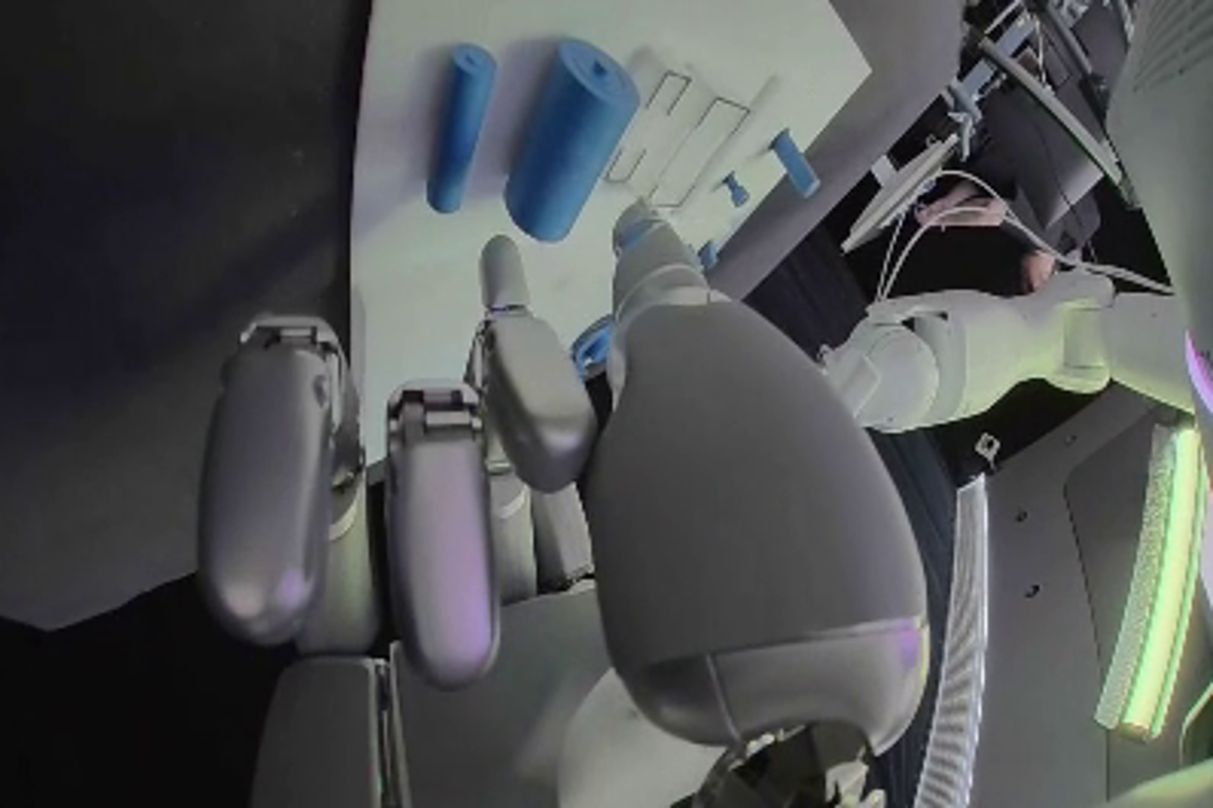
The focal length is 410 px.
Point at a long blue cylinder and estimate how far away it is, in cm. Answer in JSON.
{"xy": [586, 105], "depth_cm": 12.3}
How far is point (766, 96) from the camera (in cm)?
23.2
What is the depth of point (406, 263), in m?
0.17
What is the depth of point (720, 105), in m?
0.18
